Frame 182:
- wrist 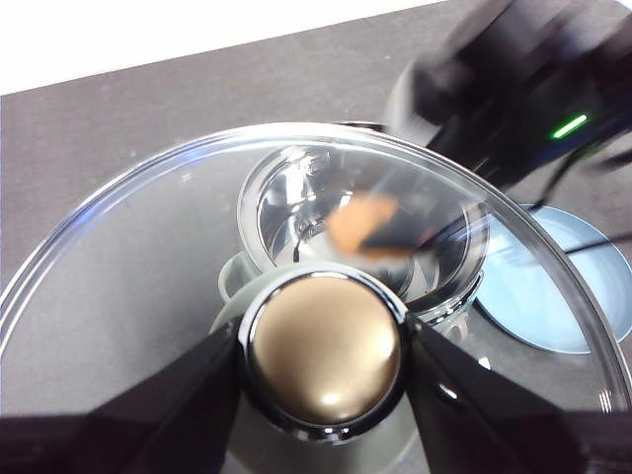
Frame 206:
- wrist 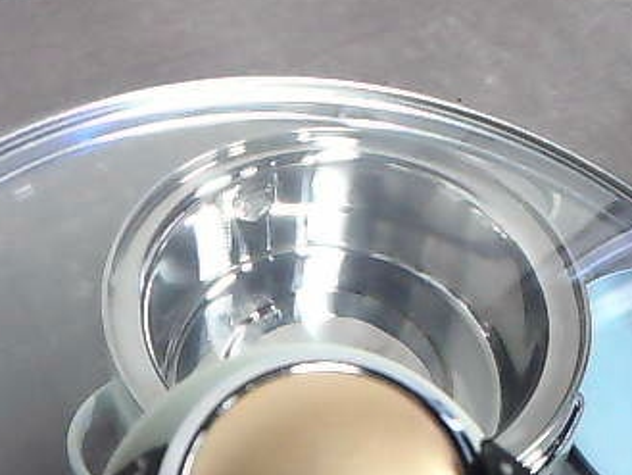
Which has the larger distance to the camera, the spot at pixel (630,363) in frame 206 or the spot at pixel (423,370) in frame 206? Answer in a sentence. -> Between the spot at pixel (423,370) in frame 206 and the spot at pixel (630,363) in frame 206, the one that lies farther from the camera is the spot at pixel (630,363) in frame 206.
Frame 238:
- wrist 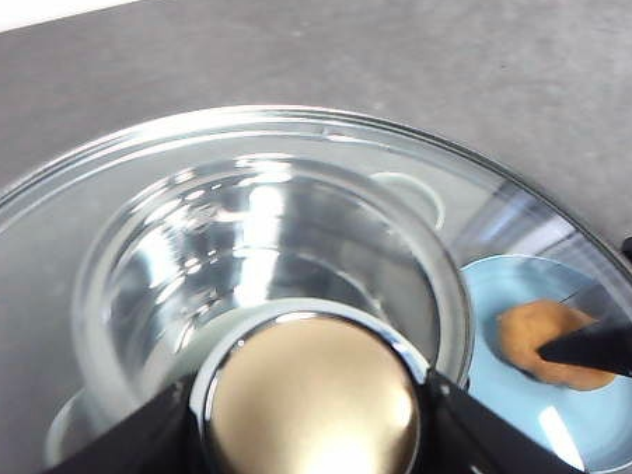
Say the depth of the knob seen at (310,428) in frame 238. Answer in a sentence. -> Measured from the camera, the knob seen at (310,428) in frame 238 is 104 millimeters away.
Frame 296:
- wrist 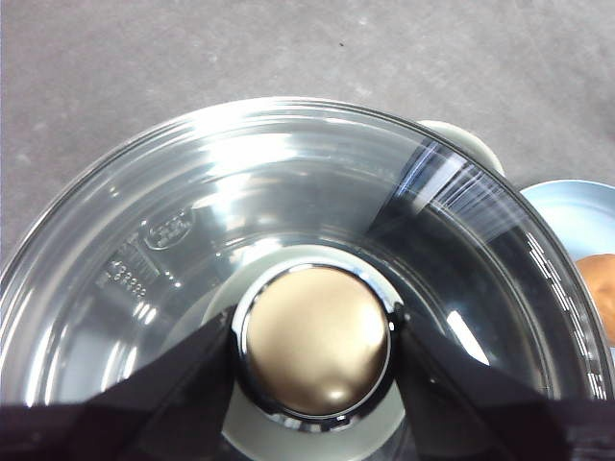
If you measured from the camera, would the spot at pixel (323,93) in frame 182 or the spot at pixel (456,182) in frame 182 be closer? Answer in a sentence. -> Of the spot at pixel (323,93) in frame 182 and the spot at pixel (456,182) in frame 182, the one in front from the camera's view is the spot at pixel (456,182) in frame 182.
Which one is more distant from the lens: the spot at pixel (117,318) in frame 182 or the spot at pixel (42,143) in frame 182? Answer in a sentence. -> Given the spot at pixel (117,318) in frame 182 and the spot at pixel (42,143) in frame 182, the farther one from the lens is the spot at pixel (42,143) in frame 182.
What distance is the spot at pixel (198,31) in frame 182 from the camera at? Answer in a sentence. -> The spot at pixel (198,31) in frame 182 appears at a camera distance of 765 millimeters.
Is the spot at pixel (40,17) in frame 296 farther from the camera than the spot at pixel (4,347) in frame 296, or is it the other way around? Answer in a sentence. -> Seen from the camera, of the spot at pixel (40,17) in frame 296 and the spot at pixel (4,347) in frame 296 the further one is the spot at pixel (40,17) in frame 296.
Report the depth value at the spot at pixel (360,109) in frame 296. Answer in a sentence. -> From the look of it, the spot at pixel (360,109) in frame 296 is 220 millimeters from the camera.
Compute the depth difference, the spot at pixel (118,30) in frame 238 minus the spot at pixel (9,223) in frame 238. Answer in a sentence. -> The distance from the camera to the spot at pixel (118,30) in frame 238 minus the distance to the spot at pixel (9,223) in frame 238 comes out to 557 millimeters.
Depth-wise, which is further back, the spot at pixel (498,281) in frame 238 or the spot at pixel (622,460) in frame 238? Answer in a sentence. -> Between the spot at pixel (498,281) in frame 238 and the spot at pixel (622,460) in frame 238, the greater distance from the camera belongs to the spot at pixel (498,281) in frame 238.
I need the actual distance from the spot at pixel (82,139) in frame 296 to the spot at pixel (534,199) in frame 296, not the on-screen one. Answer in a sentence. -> Measured in 3D, the distance from the spot at pixel (82,139) in frame 296 to the spot at pixel (534,199) in frame 296 is 376 millimeters.
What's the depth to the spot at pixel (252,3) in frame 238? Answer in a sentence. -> The distance between the lens and the spot at pixel (252,3) in frame 238 is 815 millimeters.
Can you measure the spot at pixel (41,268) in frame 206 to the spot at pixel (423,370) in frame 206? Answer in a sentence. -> The distance of the spot at pixel (41,268) in frame 206 from the spot at pixel (423,370) in frame 206 is about 395 millimeters.
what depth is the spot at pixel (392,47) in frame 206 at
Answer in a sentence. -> In camera coordinates, the spot at pixel (392,47) in frame 206 has a depth of 781 millimeters.
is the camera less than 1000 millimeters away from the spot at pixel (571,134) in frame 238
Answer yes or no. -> Yes.
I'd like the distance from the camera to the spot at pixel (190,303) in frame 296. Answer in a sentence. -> The spot at pixel (190,303) in frame 296 sits 212 millimeters from the camera.
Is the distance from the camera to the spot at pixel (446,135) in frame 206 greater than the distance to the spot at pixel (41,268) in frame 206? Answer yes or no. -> No.
